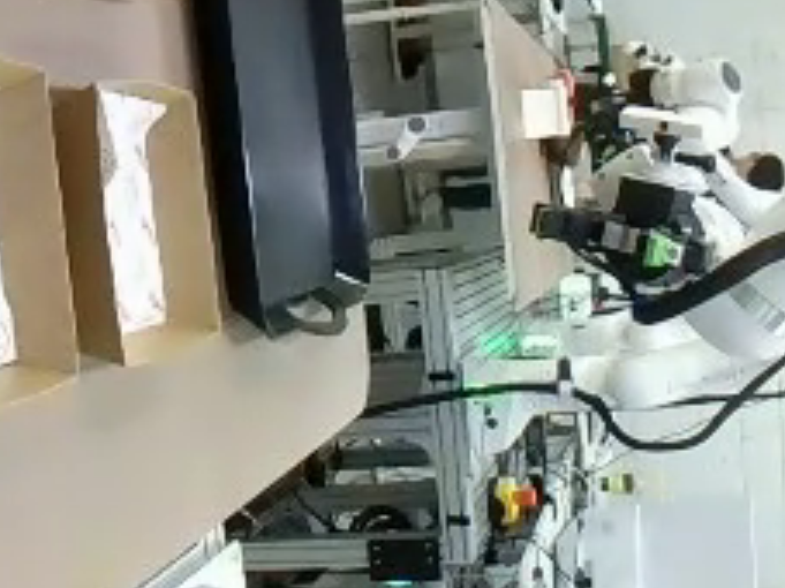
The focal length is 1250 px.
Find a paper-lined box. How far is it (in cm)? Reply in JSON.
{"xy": [115, 188], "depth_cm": 66.2}
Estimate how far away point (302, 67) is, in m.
0.989
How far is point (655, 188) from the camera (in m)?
0.990
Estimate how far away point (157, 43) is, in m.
0.726
